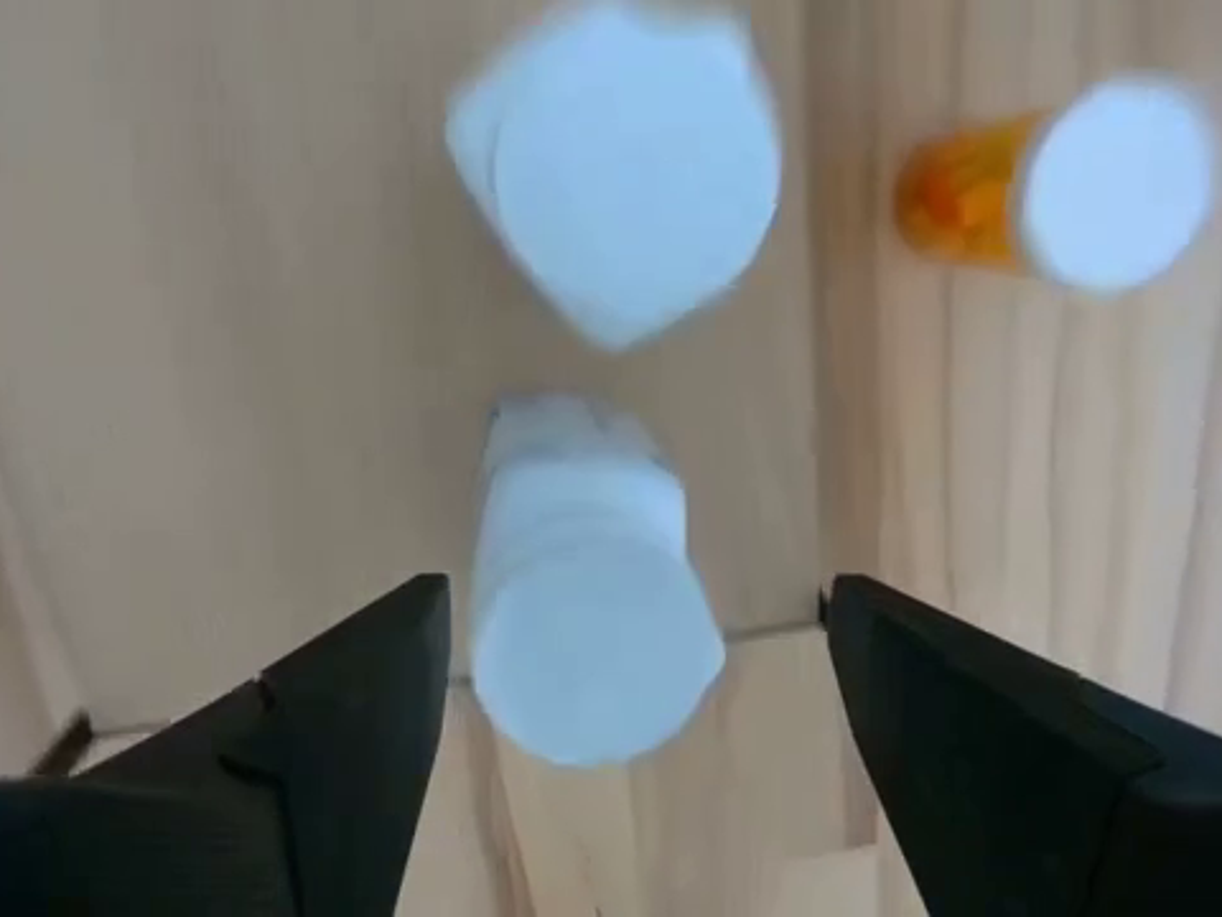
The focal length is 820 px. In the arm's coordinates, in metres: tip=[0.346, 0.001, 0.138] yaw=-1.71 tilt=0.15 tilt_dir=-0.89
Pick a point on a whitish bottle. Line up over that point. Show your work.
Whitish bottle: at (591, 599)
Where the gripper would land: (643, 577)
Offset right in the image ≈ -0.007 m
Offset up in the image ≈ -0.003 m
Image right, in the arm's axes = (cos(yaw), sin(yaw)) = (cos(-1.71), sin(-1.71)) = (-0.139, -0.990)
Image up, in the arm's axes = (-sin(yaw), cos(yaw)) = (0.990, -0.139)
Move = offset right × image right + offset up × image up = -0.007 × (-0.139, -0.990) + (-0.003) × (0.990, -0.139) = (-0.002, 0.007) m
Target = tip + move = (0.346, 0.001) + (-0.002, 0.007) = (0.344, 0.008) m
Distance to move = √((-0.002)² + 0.007²) = 0.007 m
Lined up to begin with (within 0.02 m)? 0.007 < 0.02, so yes
